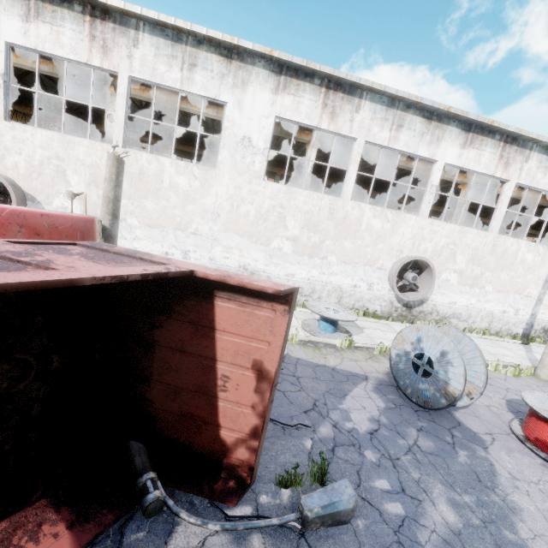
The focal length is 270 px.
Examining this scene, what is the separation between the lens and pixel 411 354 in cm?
736

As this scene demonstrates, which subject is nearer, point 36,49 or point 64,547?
point 64,547

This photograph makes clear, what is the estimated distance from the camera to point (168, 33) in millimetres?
10242

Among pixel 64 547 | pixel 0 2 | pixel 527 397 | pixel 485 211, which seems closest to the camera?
pixel 64 547

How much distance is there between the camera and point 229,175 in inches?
459

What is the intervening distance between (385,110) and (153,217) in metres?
11.0

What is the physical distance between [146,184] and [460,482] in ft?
42.8

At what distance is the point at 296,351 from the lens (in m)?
8.70

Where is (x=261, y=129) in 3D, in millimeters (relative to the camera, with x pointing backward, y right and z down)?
(-11422, -518, -6014)

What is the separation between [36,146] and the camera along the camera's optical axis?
10.5 metres

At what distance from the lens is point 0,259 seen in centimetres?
231

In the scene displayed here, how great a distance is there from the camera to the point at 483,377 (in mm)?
6520

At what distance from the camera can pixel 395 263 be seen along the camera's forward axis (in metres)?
13.6

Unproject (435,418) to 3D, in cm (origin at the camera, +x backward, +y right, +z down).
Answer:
(-671, 396, 354)

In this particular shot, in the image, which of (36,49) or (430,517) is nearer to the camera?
(430,517)

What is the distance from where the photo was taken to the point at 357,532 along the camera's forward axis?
3.77 meters

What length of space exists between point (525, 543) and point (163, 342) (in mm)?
6112

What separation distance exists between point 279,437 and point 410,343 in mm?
4416

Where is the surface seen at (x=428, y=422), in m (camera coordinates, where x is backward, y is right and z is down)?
(-6.49, 3.66, 3.52)

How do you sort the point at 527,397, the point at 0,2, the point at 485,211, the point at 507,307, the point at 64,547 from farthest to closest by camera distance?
the point at 485,211 > the point at 507,307 > the point at 0,2 > the point at 527,397 > the point at 64,547

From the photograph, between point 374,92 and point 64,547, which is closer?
point 64,547

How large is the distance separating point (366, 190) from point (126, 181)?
23.5m

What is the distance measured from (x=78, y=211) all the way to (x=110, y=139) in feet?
14.7
